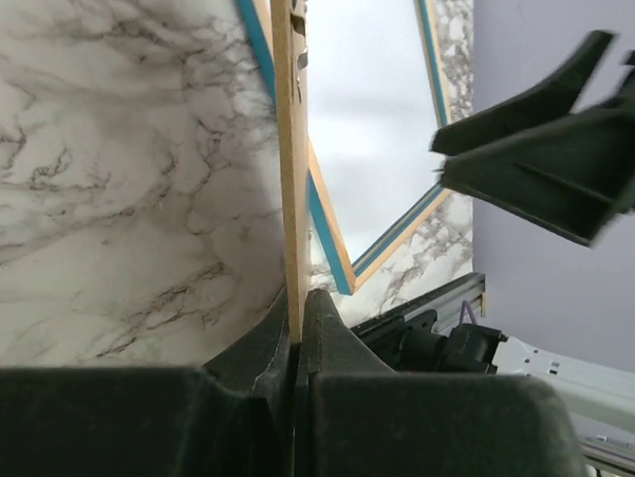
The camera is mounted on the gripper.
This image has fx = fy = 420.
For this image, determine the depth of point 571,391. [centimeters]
44.2
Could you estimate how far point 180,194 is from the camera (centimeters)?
34.8
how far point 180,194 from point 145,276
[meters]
0.073
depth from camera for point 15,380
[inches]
1.3
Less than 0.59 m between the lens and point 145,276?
Yes
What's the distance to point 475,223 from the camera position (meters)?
0.811
